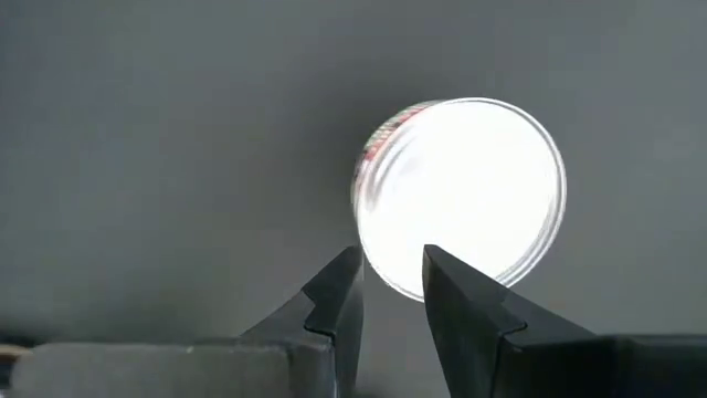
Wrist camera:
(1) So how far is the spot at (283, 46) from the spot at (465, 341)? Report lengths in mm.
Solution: 128 mm.
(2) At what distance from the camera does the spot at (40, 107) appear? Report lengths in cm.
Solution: 13.9 cm.
